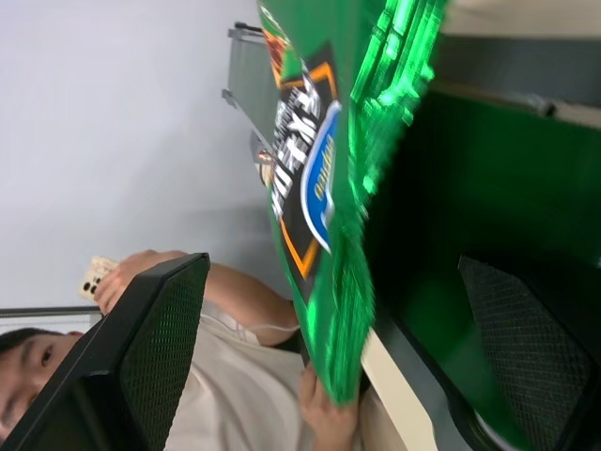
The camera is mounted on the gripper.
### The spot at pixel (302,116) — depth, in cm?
13.6

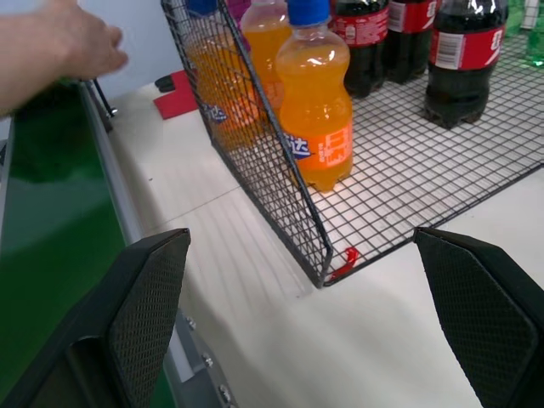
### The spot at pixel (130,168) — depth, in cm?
40.1

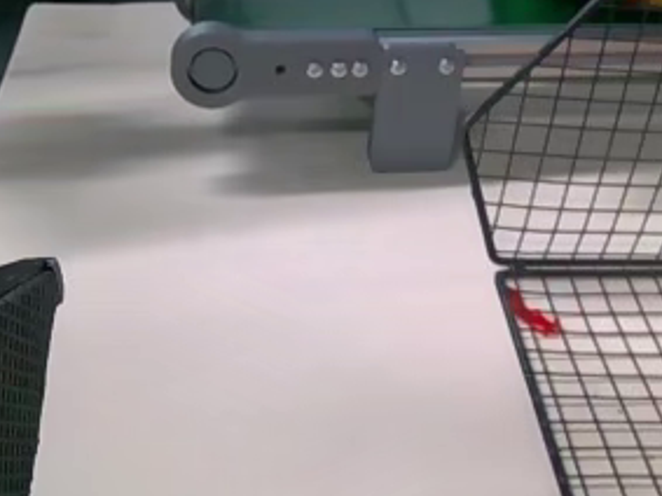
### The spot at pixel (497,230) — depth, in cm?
43.2

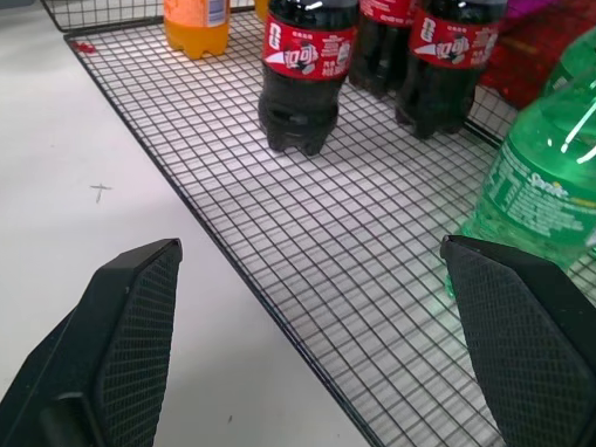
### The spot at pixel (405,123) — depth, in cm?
40.8

